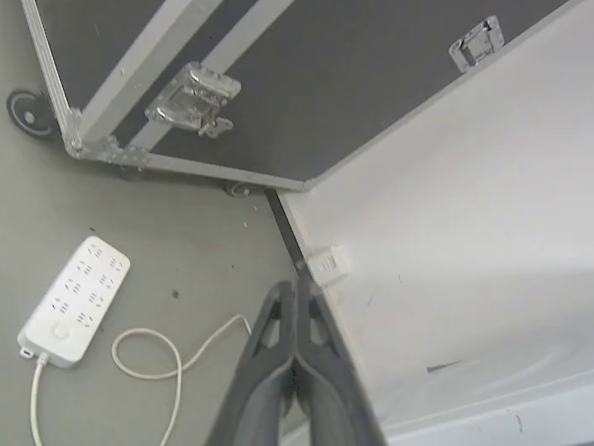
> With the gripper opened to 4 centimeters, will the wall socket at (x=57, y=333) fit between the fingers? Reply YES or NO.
NO
